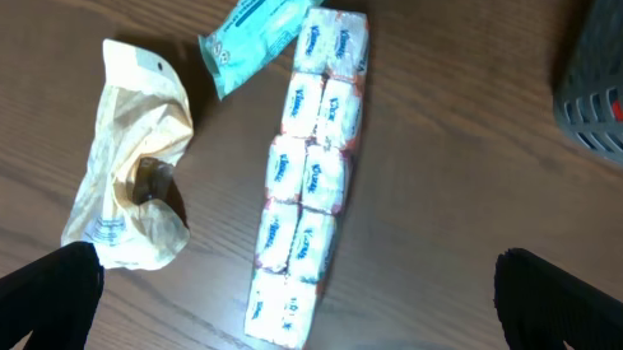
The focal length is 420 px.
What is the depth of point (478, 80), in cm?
38.8
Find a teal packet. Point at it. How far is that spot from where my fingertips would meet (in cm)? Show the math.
Where the fingertips would meet: at (292, 267), depth: about 9.5 cm
Teal packet: at (261, 26), depth: about 36.8 cm
Forward = object depth - fingertip depth = 36.8 - 9.5 = 27.3 cm
Right of the fingertips: about -3.0 cm
Down from the fingertips: about -11.8 cm
Total distance = sqrt(forward^2 + right^2 + down^2) = sqrt(27.3^2 + (-3.0)^2 + (-11.8)^2) = 29.9 cm
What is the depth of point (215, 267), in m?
0.400
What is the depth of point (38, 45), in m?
0.439
